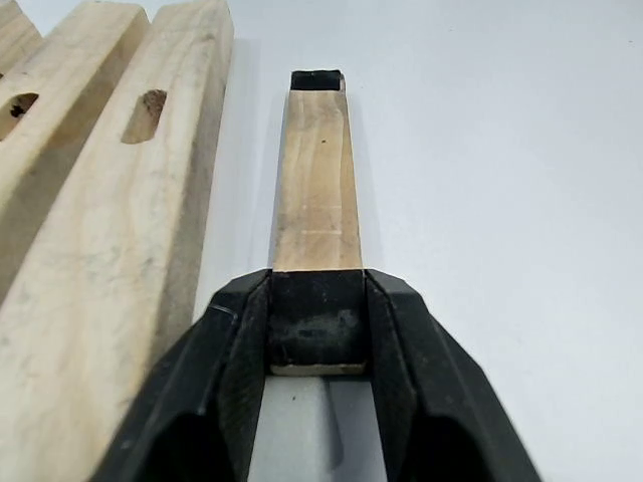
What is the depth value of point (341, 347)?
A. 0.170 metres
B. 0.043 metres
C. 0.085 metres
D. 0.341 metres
C
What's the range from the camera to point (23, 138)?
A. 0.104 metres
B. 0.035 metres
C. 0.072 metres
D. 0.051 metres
A
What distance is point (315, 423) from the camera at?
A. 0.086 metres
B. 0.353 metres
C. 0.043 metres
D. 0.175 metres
A
